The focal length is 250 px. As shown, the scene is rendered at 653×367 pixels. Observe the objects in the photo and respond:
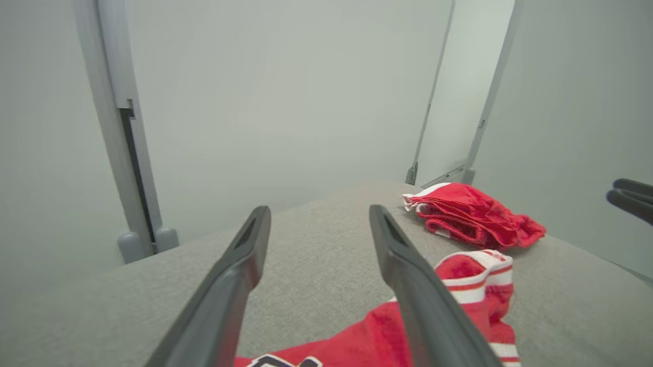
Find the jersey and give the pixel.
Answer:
(465, 269)

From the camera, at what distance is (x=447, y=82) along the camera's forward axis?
3.208 ft

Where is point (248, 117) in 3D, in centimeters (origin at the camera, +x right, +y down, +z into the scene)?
(-17.5, -17.3, 56.1)

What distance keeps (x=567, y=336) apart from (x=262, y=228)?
33.2 cm

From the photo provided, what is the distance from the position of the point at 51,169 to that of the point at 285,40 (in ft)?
1.631

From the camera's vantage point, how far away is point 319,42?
23.48 inches

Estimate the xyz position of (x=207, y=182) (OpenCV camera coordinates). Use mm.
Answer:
(-268, -27, 564)

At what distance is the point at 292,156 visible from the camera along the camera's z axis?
67.9 centimetres

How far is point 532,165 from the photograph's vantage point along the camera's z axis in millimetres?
759

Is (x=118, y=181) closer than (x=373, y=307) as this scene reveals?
No

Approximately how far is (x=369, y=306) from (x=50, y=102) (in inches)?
21.54

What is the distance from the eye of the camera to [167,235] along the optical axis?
1.834ft

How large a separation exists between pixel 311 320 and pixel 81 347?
177 millimetres

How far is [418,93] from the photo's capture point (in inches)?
35.81

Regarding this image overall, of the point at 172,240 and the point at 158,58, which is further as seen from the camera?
the point at 172,240

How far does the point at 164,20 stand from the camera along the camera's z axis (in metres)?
0.406

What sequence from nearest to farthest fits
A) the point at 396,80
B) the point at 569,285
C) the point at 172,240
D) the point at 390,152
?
the point at 569,285, the point at 172,240, the point at 396,80, the point at 390,152

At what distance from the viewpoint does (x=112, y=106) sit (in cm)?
41.7
